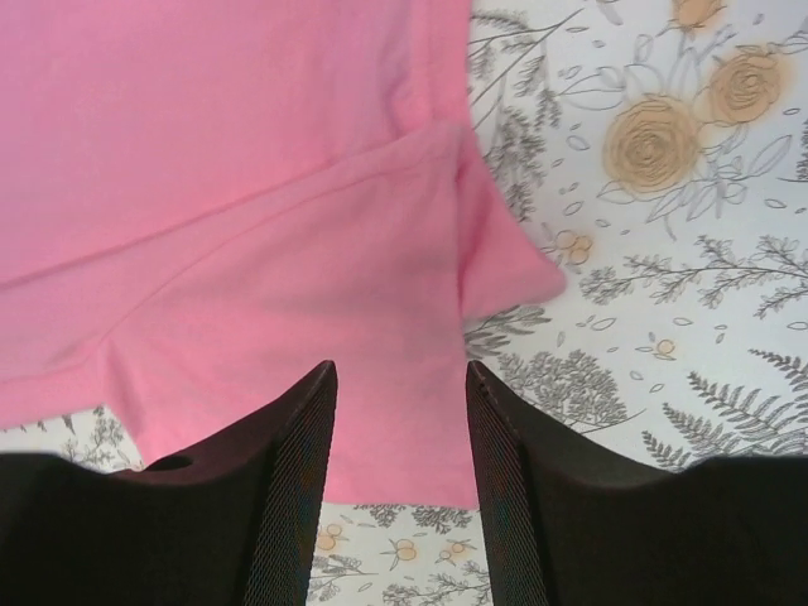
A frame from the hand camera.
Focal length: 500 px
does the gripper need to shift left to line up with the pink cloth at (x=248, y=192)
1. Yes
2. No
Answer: 1
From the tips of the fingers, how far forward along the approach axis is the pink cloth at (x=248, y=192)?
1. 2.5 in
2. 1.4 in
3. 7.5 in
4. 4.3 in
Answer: 4
